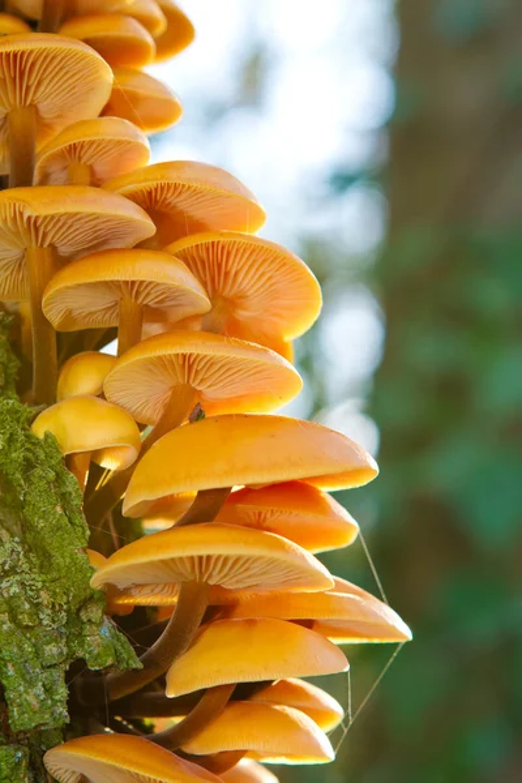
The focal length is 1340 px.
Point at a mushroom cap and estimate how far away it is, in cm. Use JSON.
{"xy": [247, 458], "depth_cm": 24.4}
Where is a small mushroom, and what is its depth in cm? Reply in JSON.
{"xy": [120, 292], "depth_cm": 28.0}
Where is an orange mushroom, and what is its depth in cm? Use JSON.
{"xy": [189, 199], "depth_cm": 28.1}
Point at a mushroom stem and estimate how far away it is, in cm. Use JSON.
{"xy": [41, 325], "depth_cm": 28.1}
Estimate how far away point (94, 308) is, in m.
0.29
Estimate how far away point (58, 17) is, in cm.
29.3
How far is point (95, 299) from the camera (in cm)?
28.3
